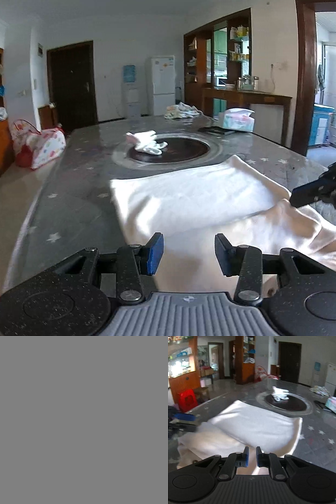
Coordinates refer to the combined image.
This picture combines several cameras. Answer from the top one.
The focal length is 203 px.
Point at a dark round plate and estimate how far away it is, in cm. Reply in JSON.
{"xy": [185, 151], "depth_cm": 55.4}
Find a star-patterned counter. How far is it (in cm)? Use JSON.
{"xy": [80, 188], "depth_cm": 37.6}
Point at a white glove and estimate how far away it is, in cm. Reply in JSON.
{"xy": [148, 143], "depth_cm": 57.5}
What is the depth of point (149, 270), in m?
0.098
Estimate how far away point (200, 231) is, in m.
0.244
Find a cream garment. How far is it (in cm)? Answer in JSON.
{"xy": [205, 198], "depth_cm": 32.9}
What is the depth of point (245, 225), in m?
0.255
